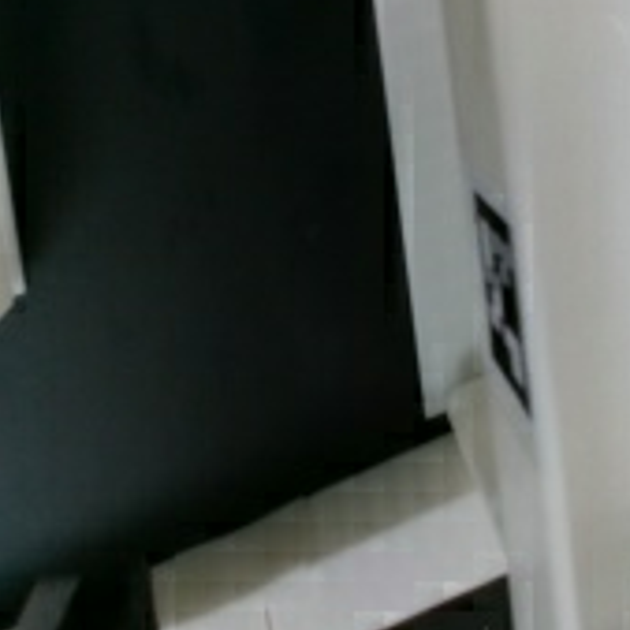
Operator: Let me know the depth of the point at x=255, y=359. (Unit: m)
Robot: Roughly 0.223 m.
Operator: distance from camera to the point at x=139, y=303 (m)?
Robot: The camera is 0.218 m from the point at x=139, y=303.
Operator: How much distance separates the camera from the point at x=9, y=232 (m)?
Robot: Depth: 0.212 m.
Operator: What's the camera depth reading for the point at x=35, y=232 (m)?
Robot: Its depth is about 0.213 m.
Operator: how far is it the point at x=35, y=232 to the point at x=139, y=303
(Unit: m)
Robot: Roughly 0.037 m.
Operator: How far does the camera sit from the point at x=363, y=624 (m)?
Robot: The camera is 0.215 m from the point at x=363, y=624.
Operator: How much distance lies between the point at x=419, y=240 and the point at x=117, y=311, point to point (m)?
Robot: 0.111 m
